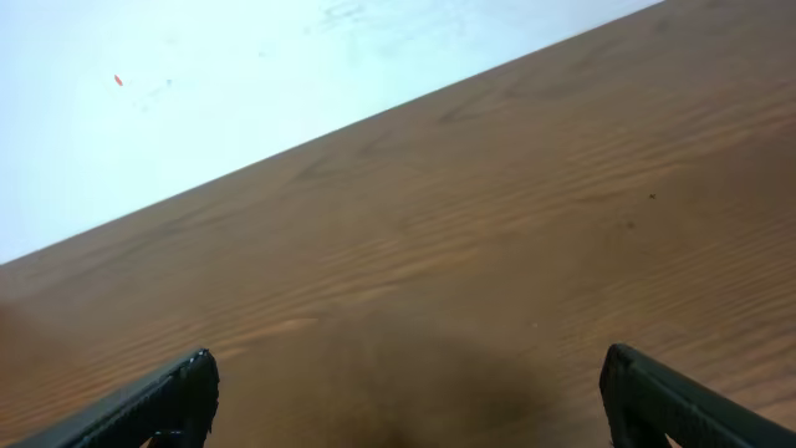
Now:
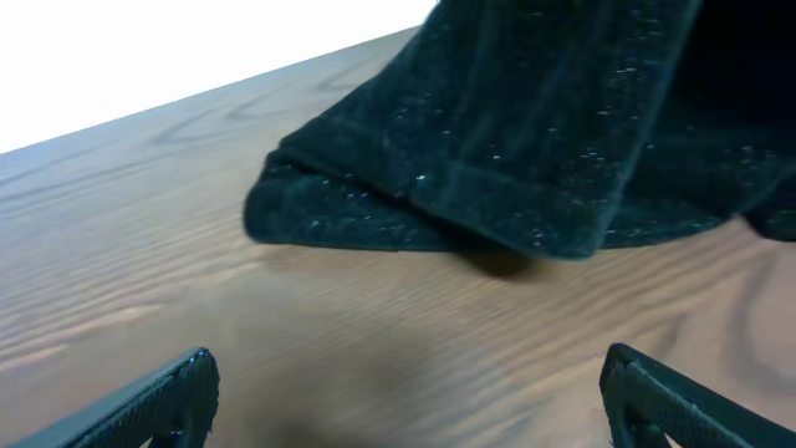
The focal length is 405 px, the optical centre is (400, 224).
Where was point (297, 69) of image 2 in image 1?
[421, 103]
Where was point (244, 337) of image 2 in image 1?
[385, 353]
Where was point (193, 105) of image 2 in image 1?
[332, 142]
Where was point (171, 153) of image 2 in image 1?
[316, 186]
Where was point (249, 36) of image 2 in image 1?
[379, 78]
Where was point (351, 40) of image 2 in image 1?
[470, 72]
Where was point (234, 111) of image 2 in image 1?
[367, 146]
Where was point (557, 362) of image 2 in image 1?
hidden
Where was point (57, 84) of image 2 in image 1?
[232, 131]
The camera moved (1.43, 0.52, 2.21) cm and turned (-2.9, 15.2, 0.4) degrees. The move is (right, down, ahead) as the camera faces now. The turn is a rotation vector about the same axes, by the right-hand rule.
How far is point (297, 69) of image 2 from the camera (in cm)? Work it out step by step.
Same point in image 1: (421, 103)
Lens distortion: small
With the camera's turn undone = (421, 103) rotated by (2.9, -15.2, -0.4) degrees = (311, 77)
Parallax in x = 311 − 297 = 14 px
Pixels from centre = 311 − 400 = -89 px
Depth = (focal length × move right − pixels from centre × move ahead) / parallax = (405 × 1.43 − (-89) × 2.21) / 14 = (579.15 − (-196.69)) / 14 = 775.84 / 14 = 55.4 cm
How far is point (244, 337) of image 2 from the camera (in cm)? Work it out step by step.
Same point in image 1: (385, 353)
Lens distortion: small
With the camera's turn undone = (385, 353) rotated by (2.9, -15.2, -0.4) degrees = (276, 337)
Parallax in x = 276 − 244 = 32 px
Pixels from centre = 276 − 400 = -124 px
Depth = (focal length × move right − pixels from centre × move ahead) / parallax = (405 × 1.43 − (-124) × 2.21) / 32 = (579.15 − (-274.04)) / 32 = 853.19 / 32 = 26.7 cm
